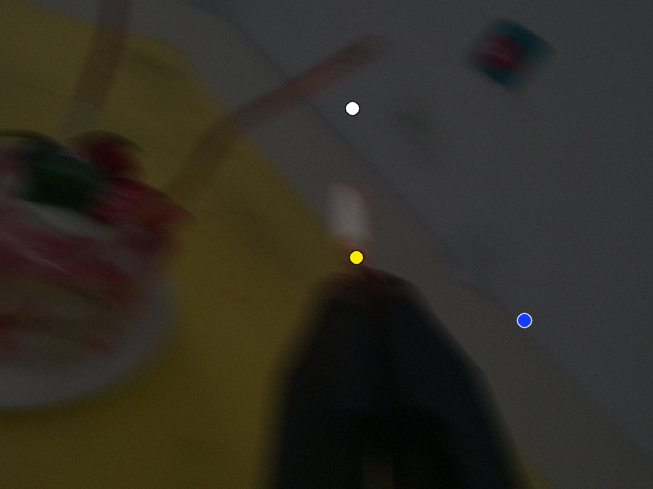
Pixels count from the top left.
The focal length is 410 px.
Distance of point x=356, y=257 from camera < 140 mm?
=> Yep
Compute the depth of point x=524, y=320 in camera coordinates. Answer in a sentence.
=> The depth is 574 mm.
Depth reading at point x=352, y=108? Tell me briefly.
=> About 695 mm from the camera.
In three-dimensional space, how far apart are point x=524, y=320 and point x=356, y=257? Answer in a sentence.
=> It comes to 554 mm.
